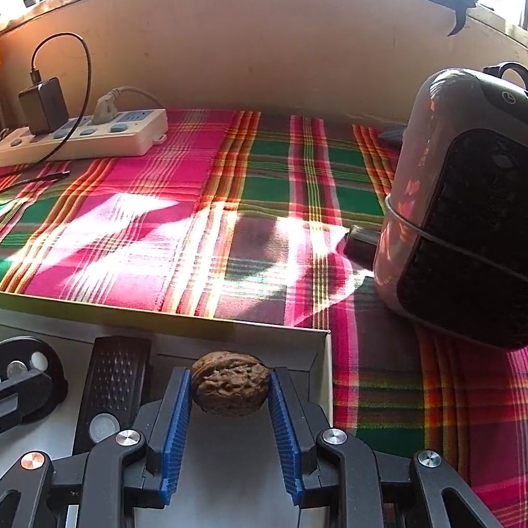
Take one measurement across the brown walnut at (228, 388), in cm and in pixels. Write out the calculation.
Real size ~ 2.4 cm
Opposite edges: (226, 416), (232, 351)
Size in pixels = sqrt((232 - 226)**2 + (416 - 351)**2) = 65 px
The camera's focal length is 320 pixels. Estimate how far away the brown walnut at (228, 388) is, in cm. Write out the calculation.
Distance from the camera = focal length * real size / size in pixels = 320 * 2.4 / 65 = 11.8 cm
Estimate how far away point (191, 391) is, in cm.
11.5
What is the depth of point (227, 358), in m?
0.116
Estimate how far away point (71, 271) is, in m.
0.194
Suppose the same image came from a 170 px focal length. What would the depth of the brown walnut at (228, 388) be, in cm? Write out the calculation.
Distance from the camera = focal length * real size / size in pixels = 170 * 2.4 / 65 = 6.3 cm
